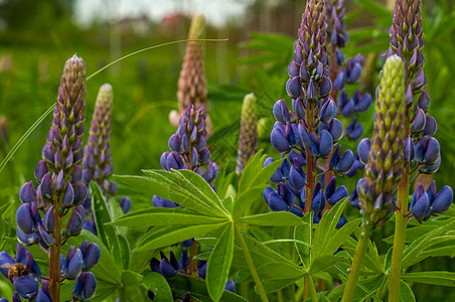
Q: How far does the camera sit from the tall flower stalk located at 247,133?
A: Measured from the camera, the tall flower stalk located at 247,133 is 79.0 centimeters away.
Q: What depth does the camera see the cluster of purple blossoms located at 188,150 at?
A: The picture puts the cluster of purple blossoms located at 188,150 at a depth of 66.3 centimeters.
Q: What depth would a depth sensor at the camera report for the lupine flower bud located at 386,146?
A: The picture puts the lupine flower bud located at 386,146 at a depth of 52.5 centimeters.
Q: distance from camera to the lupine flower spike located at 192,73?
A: The estimated depth of the lupine flower spike located at 192,73 from the camera is 103.6 centimeters.
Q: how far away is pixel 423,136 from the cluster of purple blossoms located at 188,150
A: As the crow flies, the cluster of purple blossoms located at 188,150 to pixel 423,136 is 18.3 centimeters.
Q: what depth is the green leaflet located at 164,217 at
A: Measured from the camera, the green leaflet located at 164,217 is 55.4 centimeters away.
